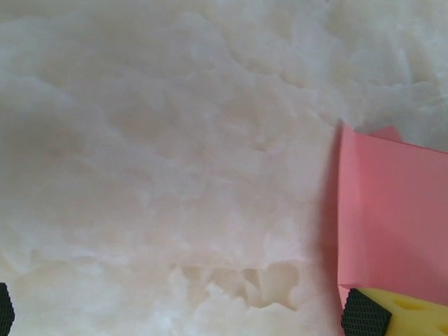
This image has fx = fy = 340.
Operator: How far forward of the tool tip is the paper plane located at [396, 219], along the tool axis in inches? Just the number.
Robot: 4.4
Operator: Right or left: which way to slide the gripper toward the paper plane located at [396, 219]?
Robot: right
